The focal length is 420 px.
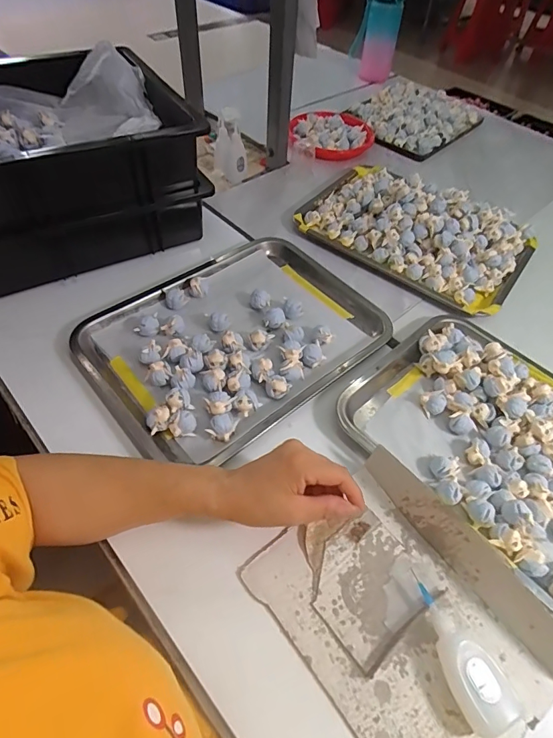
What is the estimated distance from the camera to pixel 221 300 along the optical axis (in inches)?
23.12

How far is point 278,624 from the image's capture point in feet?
1.17

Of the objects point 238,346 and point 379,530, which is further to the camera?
point 238,346

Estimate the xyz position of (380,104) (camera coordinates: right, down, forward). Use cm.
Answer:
(24.6, -62.5, 99.2)

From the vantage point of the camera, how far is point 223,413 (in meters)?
0.46

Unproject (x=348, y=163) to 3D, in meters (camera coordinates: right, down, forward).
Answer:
(0.148, -0.422, 0.861)

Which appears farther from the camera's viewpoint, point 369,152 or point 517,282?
point 369,152

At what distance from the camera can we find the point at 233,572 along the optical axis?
376 mm

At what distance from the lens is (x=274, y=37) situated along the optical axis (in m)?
0.70

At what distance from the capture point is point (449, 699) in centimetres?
33.4

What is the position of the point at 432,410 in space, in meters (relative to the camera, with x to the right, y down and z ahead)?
(0.183, 0.048, 0.490)

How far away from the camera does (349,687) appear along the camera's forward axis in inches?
13.10

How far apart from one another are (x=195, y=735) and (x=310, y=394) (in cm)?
31.8

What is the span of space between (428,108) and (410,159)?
0.633 ft

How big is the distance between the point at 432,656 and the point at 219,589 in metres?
0.19

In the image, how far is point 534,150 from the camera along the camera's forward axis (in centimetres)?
101.4

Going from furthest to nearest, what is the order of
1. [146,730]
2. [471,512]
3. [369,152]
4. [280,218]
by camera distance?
[369,152], [280,218], [471,512], [146,730]

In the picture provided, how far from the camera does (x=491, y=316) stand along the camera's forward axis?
0.60 meters

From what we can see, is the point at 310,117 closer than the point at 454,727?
No

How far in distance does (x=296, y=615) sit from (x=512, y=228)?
66.2cm

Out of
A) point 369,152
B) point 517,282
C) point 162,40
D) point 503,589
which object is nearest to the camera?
point 503,589

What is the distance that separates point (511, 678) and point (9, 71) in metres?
0.95

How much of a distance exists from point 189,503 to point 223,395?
14.4cm
